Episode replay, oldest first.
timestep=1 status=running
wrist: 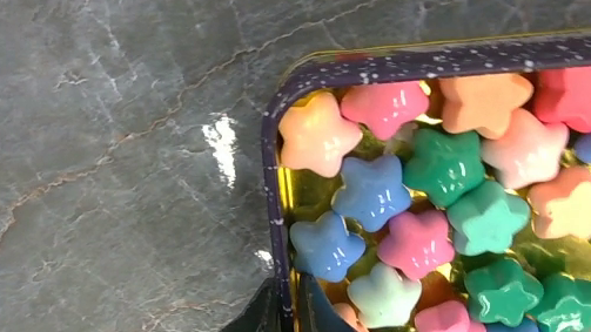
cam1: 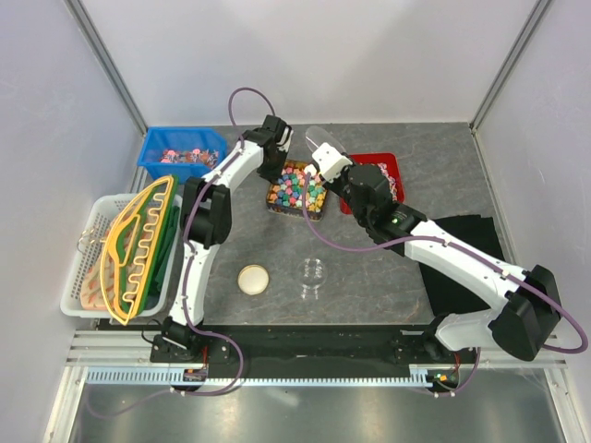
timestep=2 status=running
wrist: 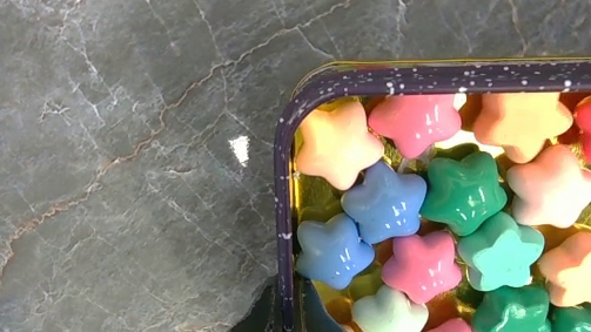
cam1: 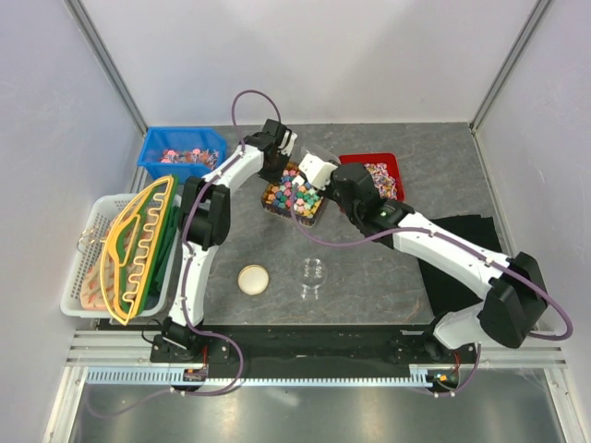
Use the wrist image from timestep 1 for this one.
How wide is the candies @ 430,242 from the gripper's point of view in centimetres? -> 2.3 cm
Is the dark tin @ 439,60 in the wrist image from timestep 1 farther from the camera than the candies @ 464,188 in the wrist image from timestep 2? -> no
